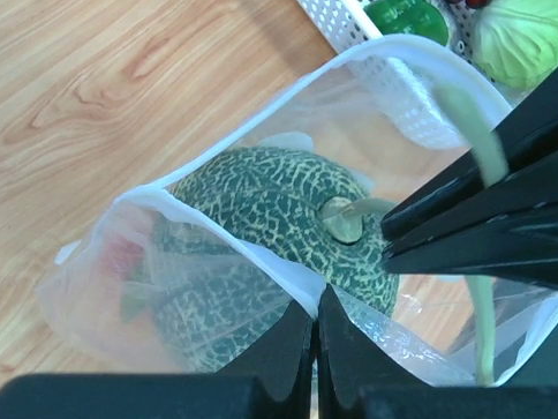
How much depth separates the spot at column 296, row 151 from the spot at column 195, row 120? 18.1 centimeters
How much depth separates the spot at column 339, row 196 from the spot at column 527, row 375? 20.9 centimeters
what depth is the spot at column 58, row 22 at 37.6 centimeters
